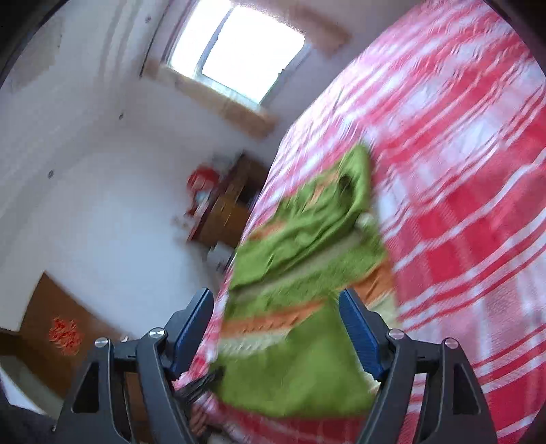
(1) How far is it from the spot at 184,292 over to the spot at 445,266, in inches? Roughly is fine.
Solution: 83 inches
(2) Give me the range from the camera to the spot at 220,253. I need it in inches. Roughly is fine.
Solution: 83 inches
(3) For the spot at 361,153 and the spot at 382,192, whose distance to the camera is larger?
Solution: The spot at 361,153
(4) Is the spot at 445,266 nearer to the camera than the spot at 184,292, or the other way round?
Solution: The spot at 445,266
(5) Where along the depth axis is the spot at 341,200, counting from the camera, in inches? Roughly is fine.
Solution: 11 inches
